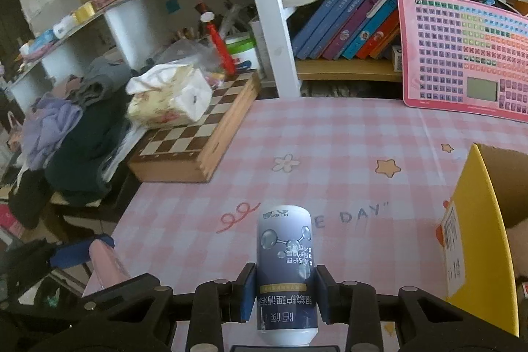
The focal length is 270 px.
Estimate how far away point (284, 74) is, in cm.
46.7
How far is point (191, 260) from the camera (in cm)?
30.9
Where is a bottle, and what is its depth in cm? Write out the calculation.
Location: (285, 255)
Opposite edges: (257, 274), (314, 274)
Size in pixels = 314 − 257 = 57 px
True size ≈ 2.8 cm
Depth = focal length × true size / size in pixels = 270 × 2.8 / 57 = 13.3 cm
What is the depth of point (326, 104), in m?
0.465
